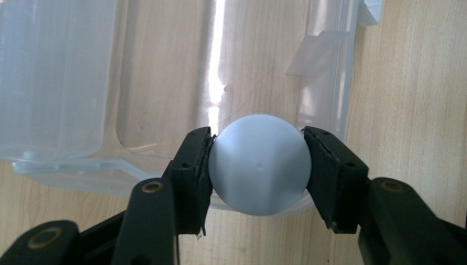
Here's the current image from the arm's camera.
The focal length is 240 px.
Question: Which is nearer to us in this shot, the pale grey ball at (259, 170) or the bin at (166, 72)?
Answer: the pale grey ball

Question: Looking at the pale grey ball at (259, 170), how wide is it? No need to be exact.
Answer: 4 cm

